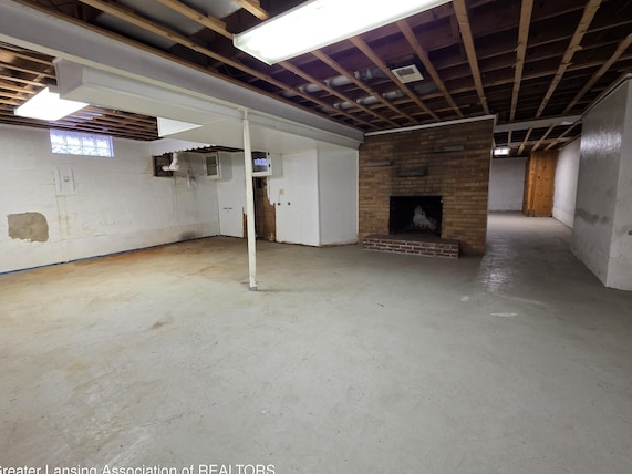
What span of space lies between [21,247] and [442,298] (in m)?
7.10

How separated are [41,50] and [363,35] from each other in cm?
251

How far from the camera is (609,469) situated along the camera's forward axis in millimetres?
1420

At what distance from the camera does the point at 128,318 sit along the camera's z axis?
3.05 metres

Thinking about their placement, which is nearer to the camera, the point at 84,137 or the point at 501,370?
the point at 501,370

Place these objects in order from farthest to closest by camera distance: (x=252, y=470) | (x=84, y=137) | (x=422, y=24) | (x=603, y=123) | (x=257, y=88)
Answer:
1. (x=84, y=137)
2. (x=603, y=123)
3. (x=257, y=88)
4. (x=422, y=24)
5. (x=252, y=470)

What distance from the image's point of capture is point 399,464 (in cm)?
144

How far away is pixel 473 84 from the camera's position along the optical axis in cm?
368

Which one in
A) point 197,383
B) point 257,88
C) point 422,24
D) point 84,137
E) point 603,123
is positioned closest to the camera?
point 197,383

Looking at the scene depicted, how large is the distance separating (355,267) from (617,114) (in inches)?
154

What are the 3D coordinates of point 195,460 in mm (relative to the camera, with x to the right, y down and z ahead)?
(-615, 1131, 1462)

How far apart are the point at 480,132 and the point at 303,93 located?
3583 mm

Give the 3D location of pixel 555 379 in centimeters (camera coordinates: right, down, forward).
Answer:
(164, 98, 205)

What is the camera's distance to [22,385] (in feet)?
6.57

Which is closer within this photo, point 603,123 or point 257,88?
point 257,88

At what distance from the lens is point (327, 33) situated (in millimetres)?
2147

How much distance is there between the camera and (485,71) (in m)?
3.21

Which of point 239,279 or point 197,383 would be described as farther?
point 239,279

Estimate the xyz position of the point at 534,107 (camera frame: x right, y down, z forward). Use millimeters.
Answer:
(3700, -2199, 4931)

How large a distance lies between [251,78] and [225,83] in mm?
324

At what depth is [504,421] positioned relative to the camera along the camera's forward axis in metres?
1.69

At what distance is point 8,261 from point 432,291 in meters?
7.09

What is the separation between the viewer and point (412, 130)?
589 cm
